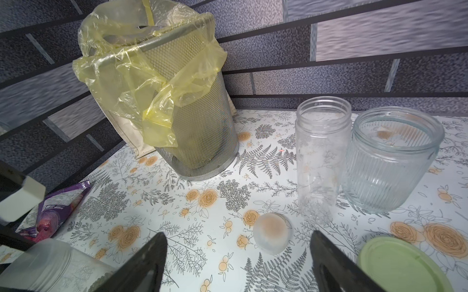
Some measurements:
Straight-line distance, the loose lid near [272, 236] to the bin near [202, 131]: 21.2 centimeters.
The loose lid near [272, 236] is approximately 6.0 centimeters in width.
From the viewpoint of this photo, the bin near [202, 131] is 31.9 centimeters away.
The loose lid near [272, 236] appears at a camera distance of 26.7 centimeters.
